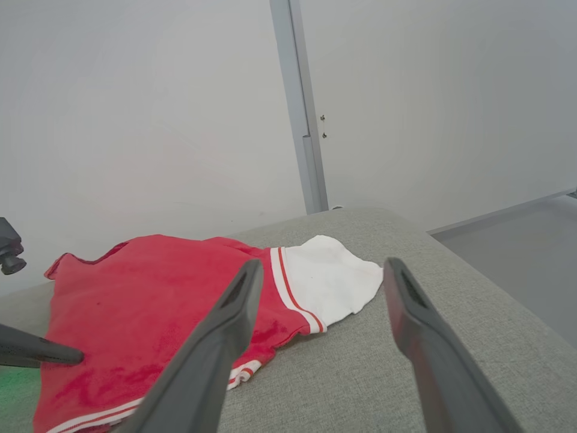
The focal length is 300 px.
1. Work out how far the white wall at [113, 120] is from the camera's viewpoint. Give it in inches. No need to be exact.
about 21 inches
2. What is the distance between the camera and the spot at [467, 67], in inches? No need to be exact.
about 27 inches
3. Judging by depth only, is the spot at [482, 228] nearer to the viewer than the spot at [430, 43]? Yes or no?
no
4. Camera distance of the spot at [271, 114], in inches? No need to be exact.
about 23 inches
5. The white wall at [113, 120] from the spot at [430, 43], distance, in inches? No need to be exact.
about 26 inches
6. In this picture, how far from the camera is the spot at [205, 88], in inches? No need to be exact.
about 21 inches
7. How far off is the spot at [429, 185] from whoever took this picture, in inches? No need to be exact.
about 31 inches
